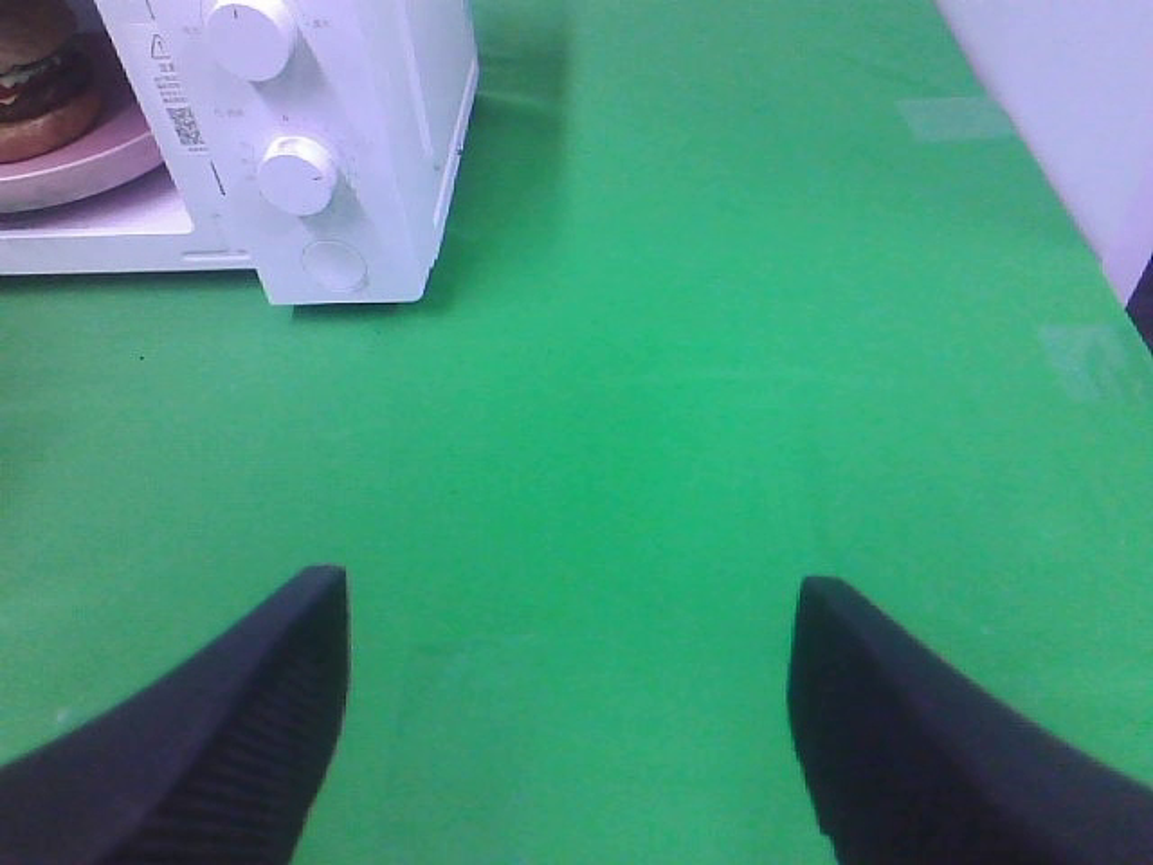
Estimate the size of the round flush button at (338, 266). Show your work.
Physical size ≈ 3.4 cm
Edge pixels: (305, 266), (366, 266)
Size in the image = 366 − 305 = 61 px
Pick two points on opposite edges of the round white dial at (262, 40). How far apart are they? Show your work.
Physical size ≈ 3.8 cm
Edge pixels: (208, 40), (296, 40)
Size in the image = 296 − 208 = 88 px
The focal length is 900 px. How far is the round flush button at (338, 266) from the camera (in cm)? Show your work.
Distance from the camera = focal length × physical size ÷ size in the image = 900 × 3.4 ÷ 61 = 50.2 cm
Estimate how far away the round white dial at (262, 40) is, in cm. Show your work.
Distance from the camera = focal length × physical size ÷ size in the image = 900 × 3.8 ÷ 88 = 38.9 cm
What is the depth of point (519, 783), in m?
0.356
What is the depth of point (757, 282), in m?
0.554
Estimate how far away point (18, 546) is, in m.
0.448
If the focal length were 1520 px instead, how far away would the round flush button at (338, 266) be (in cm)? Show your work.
Distance from the camera = focal length × physical size ÷ size in the image = 1520 × 3.4 ÷ 61 = 84.7 cm
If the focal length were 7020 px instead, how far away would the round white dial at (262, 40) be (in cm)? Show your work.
Distance from the camera = focal length × physical size ÷ size in the image = 7020 × 3.8 ÷ 88 = 303.1 cm
